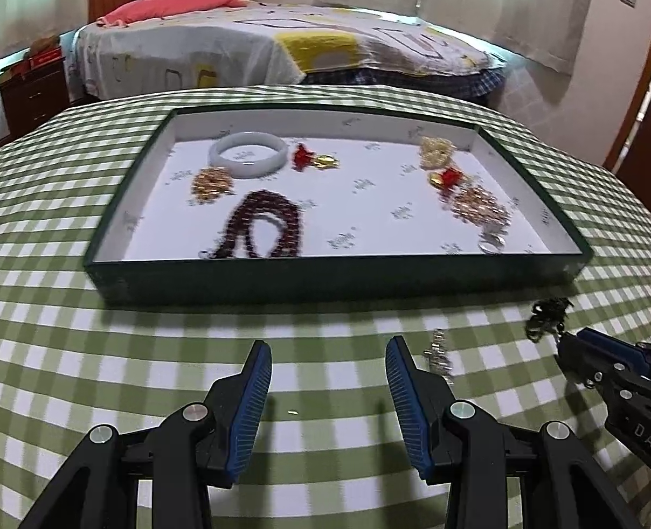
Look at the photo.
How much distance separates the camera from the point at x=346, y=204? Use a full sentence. The range from the camera to the point at x=346, y=204 is 24.4cm.
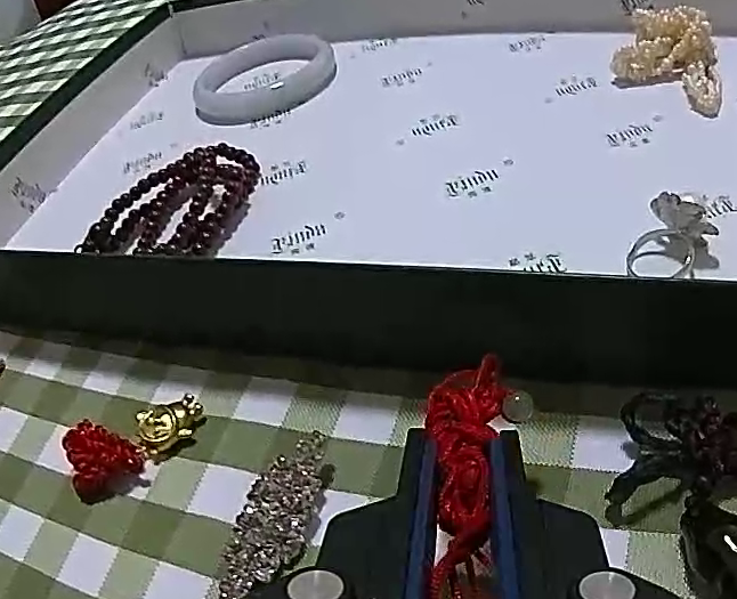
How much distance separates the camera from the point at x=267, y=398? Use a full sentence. The range from the camera to the point at x=267, y=398 is 18.6cm.
